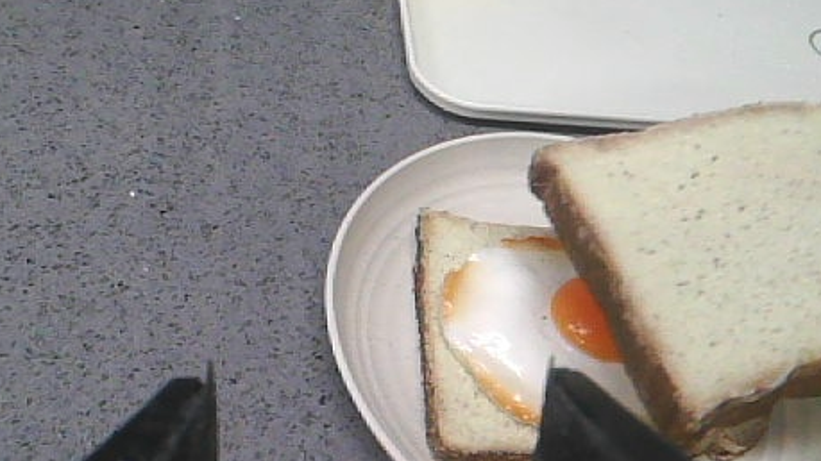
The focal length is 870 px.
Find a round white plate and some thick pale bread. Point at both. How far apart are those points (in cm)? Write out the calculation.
Round white plate: at (473, 176), depth ≈ 38.7 cm
Thick pale bread: at (755, 245), depth ≈ 28.6 cm
Offset in the image plane ≈ 8.5 cm
Depth offset = 38.7 - 28.6 = 10.1 cm
Total distance = √(offset in the image plane² + depth offset²) = √(8.5² + 10.1²) = 13.2 cm
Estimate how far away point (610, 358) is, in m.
0.319
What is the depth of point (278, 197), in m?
0.377
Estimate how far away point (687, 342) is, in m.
0.266
